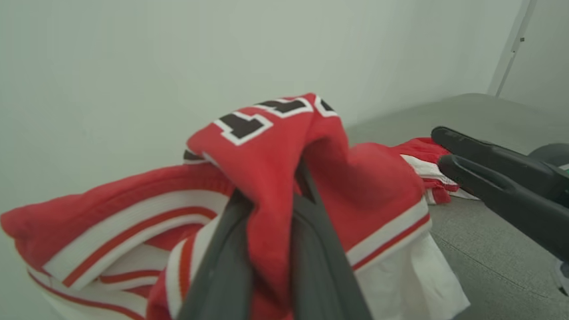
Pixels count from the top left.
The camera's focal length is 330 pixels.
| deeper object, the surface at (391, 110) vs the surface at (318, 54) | The surface at (391, 110) |
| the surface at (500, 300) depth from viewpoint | 46.2 centimeters |
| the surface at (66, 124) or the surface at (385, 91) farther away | The surface at (385, 91) |
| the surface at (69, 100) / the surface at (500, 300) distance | 66.5 centimeters |
